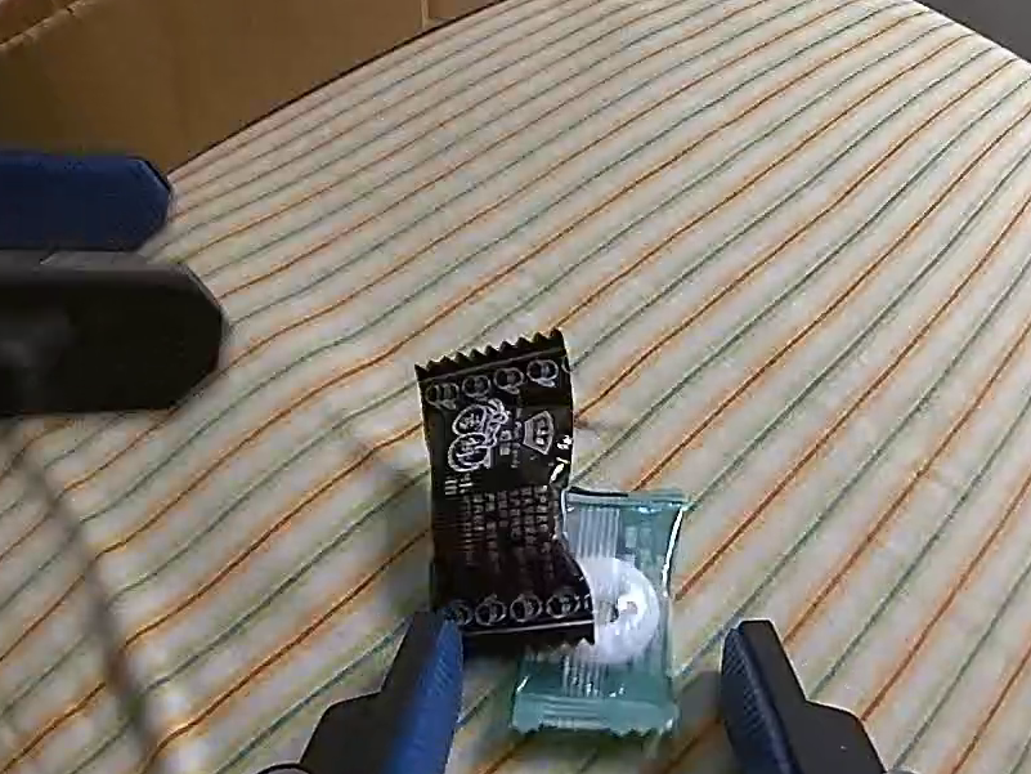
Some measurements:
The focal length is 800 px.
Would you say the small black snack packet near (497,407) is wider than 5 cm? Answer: No
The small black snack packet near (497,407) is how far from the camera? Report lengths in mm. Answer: Its depth is about 129 mm.
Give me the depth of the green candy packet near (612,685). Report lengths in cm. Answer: 11.8 cm or so.
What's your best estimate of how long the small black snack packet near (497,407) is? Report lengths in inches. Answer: close to 2.0 in
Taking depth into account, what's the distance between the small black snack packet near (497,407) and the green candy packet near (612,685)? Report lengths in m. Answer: The distance is about 0.048 m.
